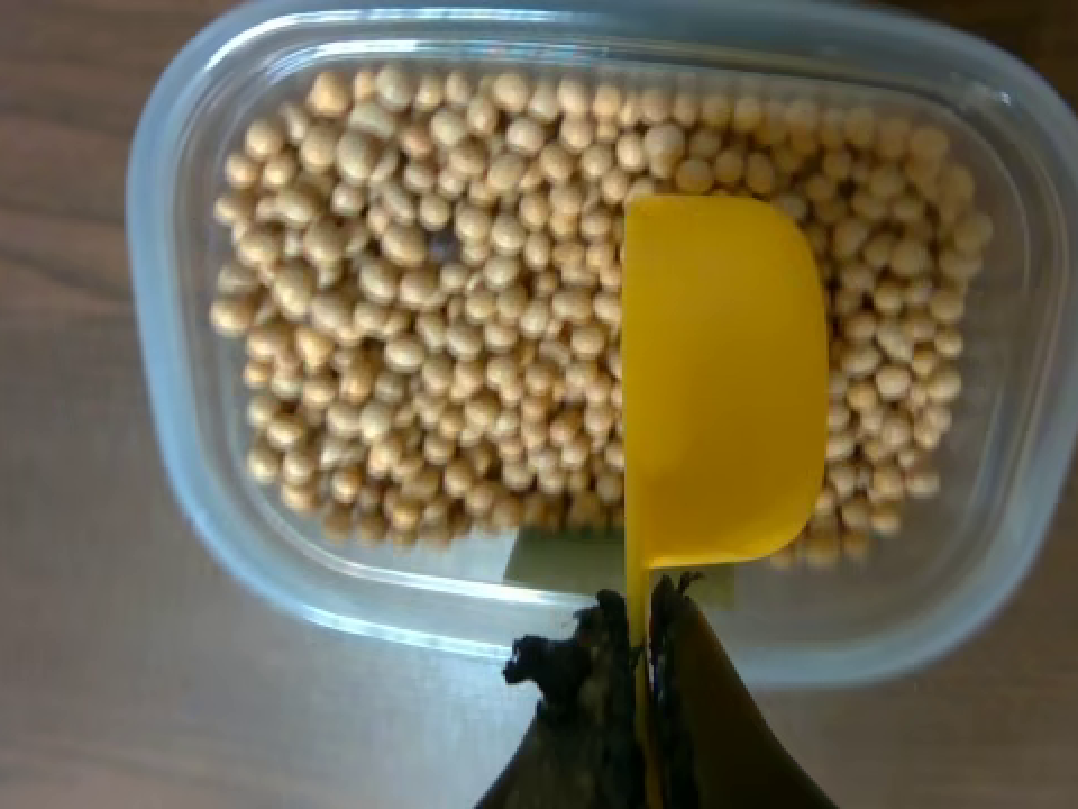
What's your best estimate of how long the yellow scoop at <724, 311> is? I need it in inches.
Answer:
Around 2.1 inches, longest side.
